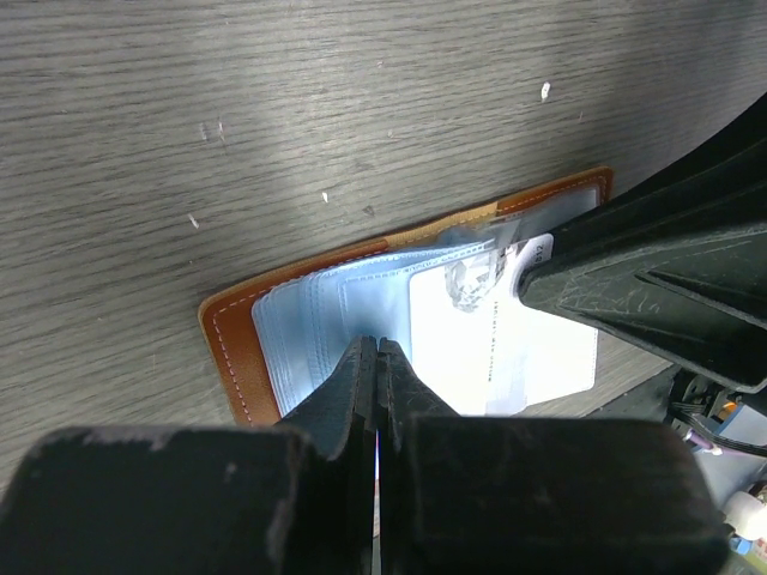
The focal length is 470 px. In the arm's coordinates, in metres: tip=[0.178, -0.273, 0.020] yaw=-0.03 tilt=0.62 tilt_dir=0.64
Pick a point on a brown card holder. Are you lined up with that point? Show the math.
Brown card holder: at (224, 312)
Going straight down, the gripper lands at: (359, 332)
Gap right in the image ≈ -0.042 m
Gap up in the image ≈ 0.022 m
Image right, in the arm's axes = (cos(yaw), sin(yaw)) = (cos(-0.03), sin(-0.03)) = (1.000, -0.030)
Image up, in the arm's axes = (-sin(yaw), cos(yaw)) = (0.030, 1.000)
Move = gap right × image right + gap up × image up = -0.042 × (1.000, -0.030) + 0.022 × (0.030, 1.000) = (-0.041, 0.023) m
New position = tip + move = (0.178, -0.273) + (-0.041, 0.023) = (0.137, -0.250) m
Length of the move = √((-0.041)² + 0.023²) = 0.047 m
Lined up (within 0.02 m)? 0.047 ≥ 0.02, so no
